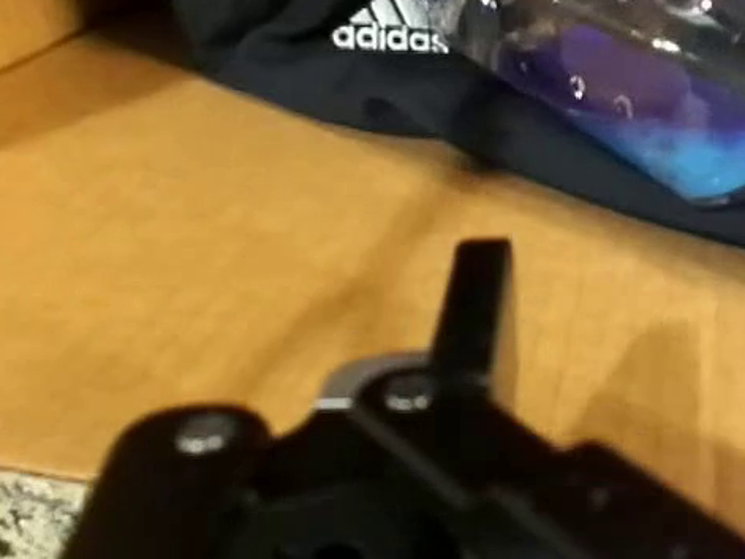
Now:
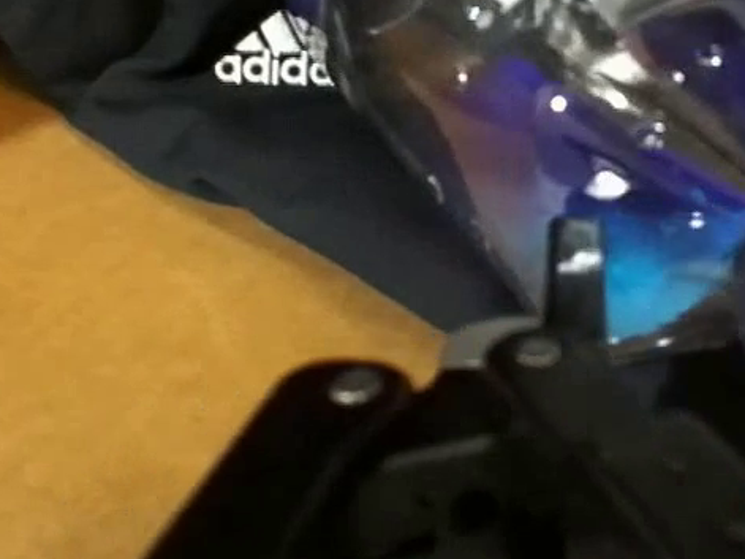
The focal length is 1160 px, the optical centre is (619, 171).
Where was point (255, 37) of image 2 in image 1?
[366, 12]
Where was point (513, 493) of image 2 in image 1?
on the gripper
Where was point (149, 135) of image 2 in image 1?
[312, 74]
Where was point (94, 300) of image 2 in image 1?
[312, 181]
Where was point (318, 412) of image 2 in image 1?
on the gripper
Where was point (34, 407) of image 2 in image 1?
[314, 237]
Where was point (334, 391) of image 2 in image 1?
on the gripper
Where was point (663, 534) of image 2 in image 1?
on the gripper
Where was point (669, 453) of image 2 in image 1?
on the gripper
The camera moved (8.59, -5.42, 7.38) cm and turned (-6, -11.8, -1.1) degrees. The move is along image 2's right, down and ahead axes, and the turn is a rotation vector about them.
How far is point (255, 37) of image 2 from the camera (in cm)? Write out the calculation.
In image 1: (366, 12)
Lens distortion: small
Corrected for the turn = (366, 12) rotated by (6, 11.8, 1.1) degrees = (611, -112)
Shift in x = 611 - 255 = 356 px
Pixels from centre = 611 - 619 = -8 px
Depth = (focal length * move right - pixels from centre * move ahead) / shift = (1160 * 8.59 - (-8) * 7.38) / 356 = (9964.4 - (-59.04)) / 356 = 10023.44 / 356 = 28.2 cm
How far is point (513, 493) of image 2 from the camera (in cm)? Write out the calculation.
In image 1: it moves with the camera, so can't triangulate
Depth: about 11.7 cm
